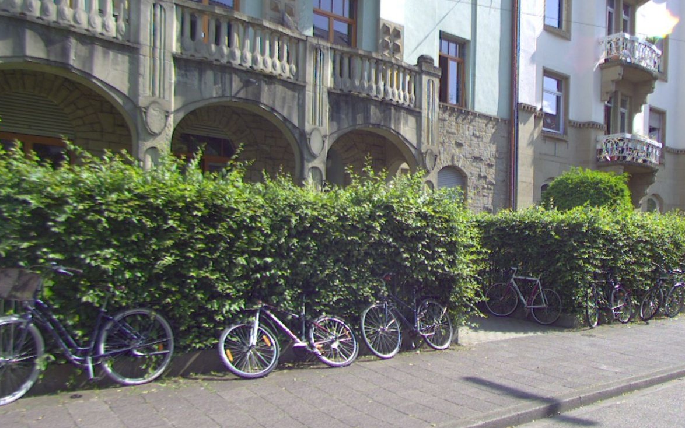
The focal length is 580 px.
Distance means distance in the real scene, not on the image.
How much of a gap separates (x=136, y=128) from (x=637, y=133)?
20228 millimetres

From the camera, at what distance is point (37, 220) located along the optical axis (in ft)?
17.7

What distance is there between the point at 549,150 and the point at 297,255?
48.7 feet

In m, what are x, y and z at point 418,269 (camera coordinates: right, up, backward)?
(1.02, -0.72, -7.67)

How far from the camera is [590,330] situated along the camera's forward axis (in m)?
9.54

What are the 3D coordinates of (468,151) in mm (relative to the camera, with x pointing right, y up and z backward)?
(3746, 1775, -16999)

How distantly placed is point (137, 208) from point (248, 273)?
1.35m

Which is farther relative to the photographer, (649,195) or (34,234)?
(649,195)

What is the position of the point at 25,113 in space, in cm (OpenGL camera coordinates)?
(-532, 162, -1051)

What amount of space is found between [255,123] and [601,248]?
7439 millimetres

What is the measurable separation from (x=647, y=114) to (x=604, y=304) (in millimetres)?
15925

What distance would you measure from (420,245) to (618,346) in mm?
3401

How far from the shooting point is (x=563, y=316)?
33.3 ft

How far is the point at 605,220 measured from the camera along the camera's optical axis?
10.6 m

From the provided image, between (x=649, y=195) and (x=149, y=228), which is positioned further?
(x=649, y=195)

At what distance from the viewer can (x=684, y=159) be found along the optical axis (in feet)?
81.0

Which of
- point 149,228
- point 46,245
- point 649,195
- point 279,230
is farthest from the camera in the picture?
point 649,195

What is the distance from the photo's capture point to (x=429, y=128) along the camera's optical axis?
13.4 m

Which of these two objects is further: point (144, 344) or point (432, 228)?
point (432, 228)

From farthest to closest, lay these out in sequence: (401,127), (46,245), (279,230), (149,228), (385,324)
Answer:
(401,127)
(385,324)
(279,230)
(149,228)
(46,245)

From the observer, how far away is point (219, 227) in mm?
6306

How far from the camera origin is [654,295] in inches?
442

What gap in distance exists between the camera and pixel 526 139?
18233 mm
